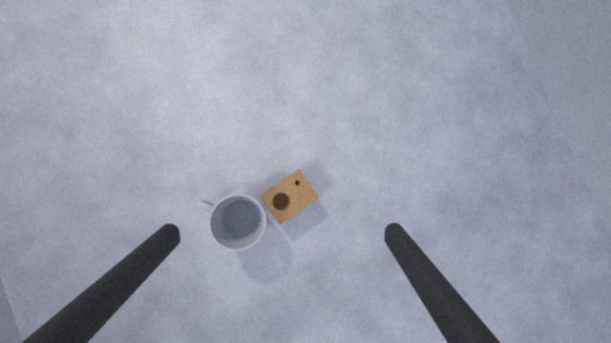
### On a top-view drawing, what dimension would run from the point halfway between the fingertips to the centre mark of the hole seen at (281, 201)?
3 centimeters.

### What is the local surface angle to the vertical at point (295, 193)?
89 degrees.

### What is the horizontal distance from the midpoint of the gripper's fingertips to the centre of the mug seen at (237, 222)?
4 centimeters.

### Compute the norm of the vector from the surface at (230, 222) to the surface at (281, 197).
9 centimeters.

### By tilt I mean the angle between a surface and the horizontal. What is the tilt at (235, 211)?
0 degrees.

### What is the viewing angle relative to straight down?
12 degrees.

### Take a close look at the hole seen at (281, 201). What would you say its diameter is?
3 centimeters.

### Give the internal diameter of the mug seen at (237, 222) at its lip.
7 centimeters.

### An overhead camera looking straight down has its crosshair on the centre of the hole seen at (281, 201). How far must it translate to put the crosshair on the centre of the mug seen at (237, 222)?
7 centimeters.

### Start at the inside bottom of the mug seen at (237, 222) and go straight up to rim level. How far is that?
8 centimeters.

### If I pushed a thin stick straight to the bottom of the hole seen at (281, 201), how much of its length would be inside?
3 centimeters.

